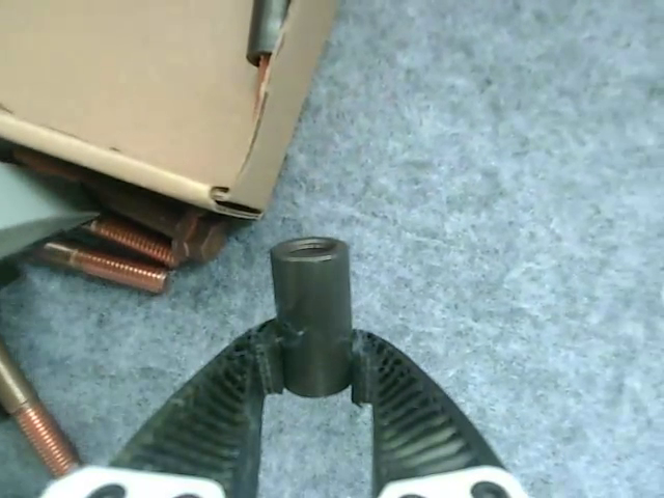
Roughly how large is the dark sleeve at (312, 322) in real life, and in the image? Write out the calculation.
Actual span ≈ 3.6 cm
Edge pixels: (309, 238), (315, 396)
Span in pixels = √((315 − 309)² + (396 − 238)²) = 158 px
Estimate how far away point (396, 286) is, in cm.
15.4
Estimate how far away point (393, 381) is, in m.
0.101
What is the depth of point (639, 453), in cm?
15.2
